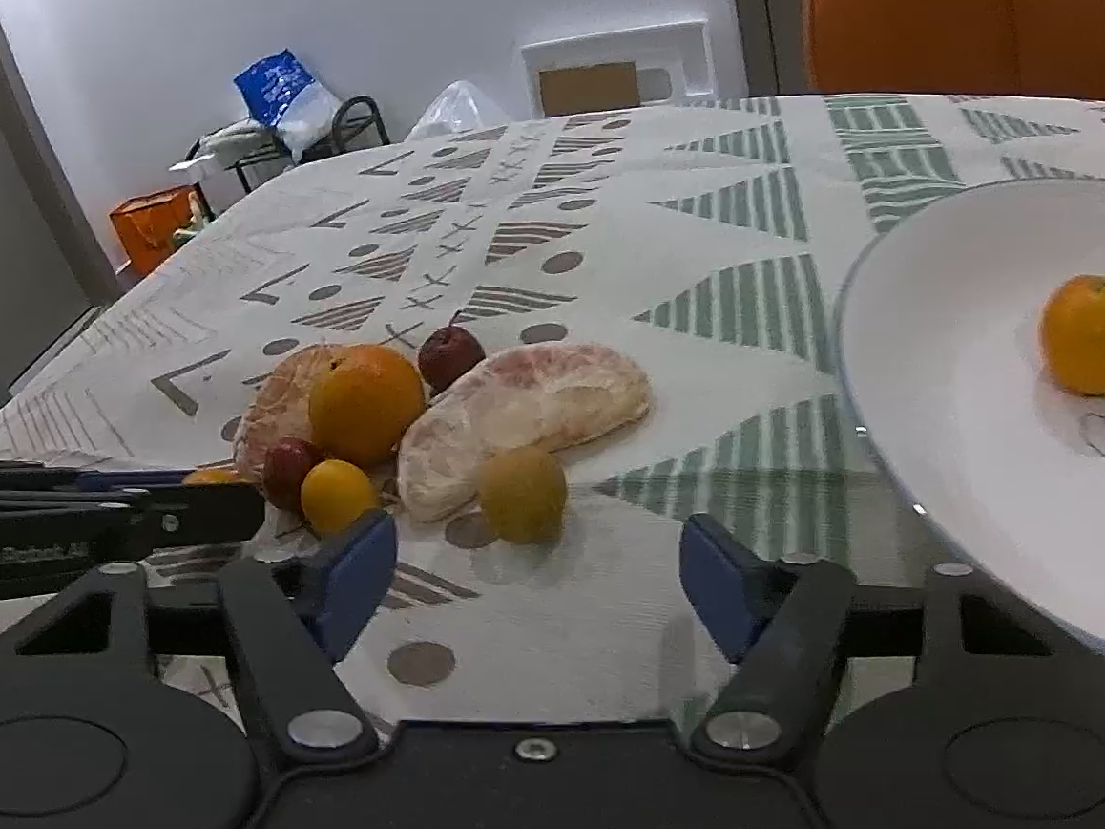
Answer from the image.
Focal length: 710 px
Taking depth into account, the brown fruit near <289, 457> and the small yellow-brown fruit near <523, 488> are 0.085 metres apart.
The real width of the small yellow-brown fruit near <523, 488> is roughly 0.025 metres.
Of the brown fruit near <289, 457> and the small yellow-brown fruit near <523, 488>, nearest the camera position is the small yellow-brown fruit.
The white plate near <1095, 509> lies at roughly 0.145 metres from the camera.
